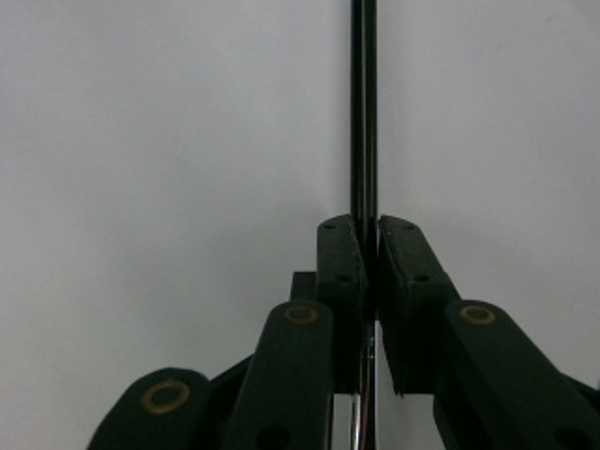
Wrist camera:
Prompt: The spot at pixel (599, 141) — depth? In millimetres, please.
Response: 120 mm

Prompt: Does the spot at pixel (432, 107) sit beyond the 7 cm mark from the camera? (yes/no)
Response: Yes

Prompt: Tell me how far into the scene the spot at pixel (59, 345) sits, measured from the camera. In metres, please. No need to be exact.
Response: 0.13 m

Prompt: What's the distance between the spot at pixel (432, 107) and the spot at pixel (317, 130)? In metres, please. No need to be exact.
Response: 0.04 m

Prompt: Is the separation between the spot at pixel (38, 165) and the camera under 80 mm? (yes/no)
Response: No

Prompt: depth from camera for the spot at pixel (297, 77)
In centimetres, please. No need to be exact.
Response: 13 cm

